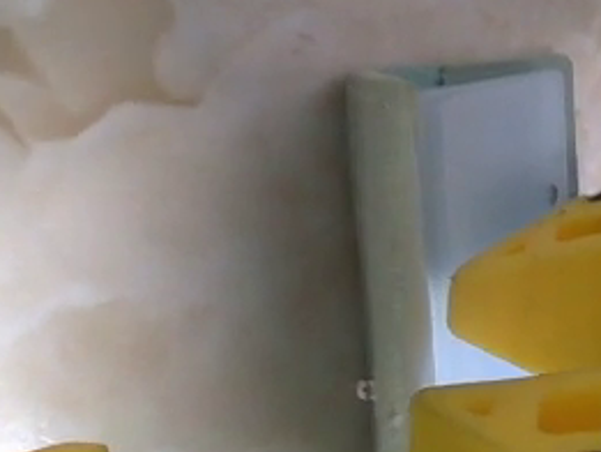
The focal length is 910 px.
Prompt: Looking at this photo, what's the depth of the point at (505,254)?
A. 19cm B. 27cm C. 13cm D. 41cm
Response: A

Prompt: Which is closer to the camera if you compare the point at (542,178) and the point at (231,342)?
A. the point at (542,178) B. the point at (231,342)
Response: B

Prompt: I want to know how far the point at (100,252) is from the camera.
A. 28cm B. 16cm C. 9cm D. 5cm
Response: B

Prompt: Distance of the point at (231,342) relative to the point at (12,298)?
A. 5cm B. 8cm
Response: A

